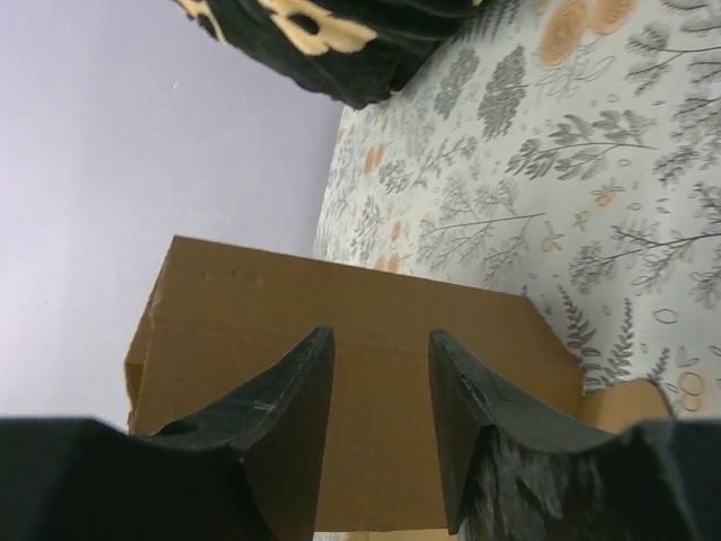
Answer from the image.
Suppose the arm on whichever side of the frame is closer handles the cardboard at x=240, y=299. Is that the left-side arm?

yes

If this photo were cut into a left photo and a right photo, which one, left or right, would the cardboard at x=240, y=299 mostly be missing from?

right

